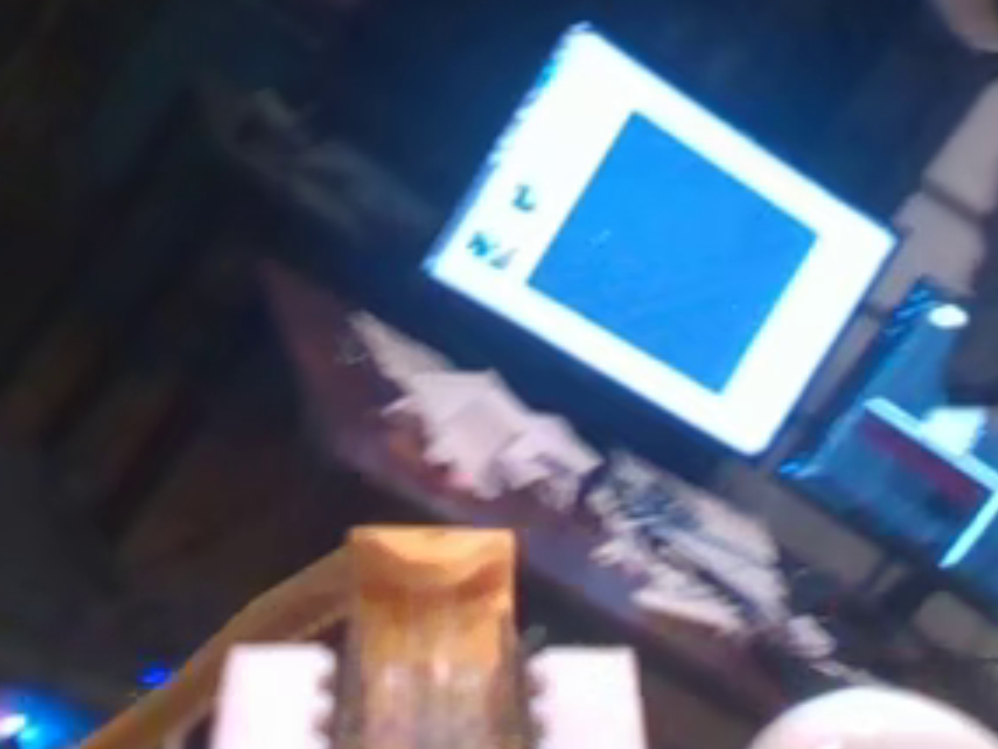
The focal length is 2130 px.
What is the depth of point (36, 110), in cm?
263.4
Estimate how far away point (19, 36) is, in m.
2.648
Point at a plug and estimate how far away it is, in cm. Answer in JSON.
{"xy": [421, 701], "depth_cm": 12.5}
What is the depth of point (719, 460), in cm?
231.2
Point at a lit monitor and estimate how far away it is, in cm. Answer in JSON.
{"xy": [656, 236], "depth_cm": 224.8}
